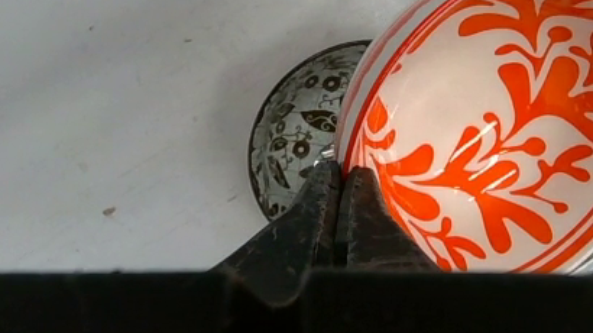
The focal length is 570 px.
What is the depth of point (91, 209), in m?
0.312
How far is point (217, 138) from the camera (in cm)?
32.0
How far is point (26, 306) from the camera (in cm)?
3.4
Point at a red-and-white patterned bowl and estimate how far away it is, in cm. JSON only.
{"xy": [509, 112], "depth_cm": 20.3}
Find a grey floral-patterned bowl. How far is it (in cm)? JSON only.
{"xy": [297, 117], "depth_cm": 31.4}
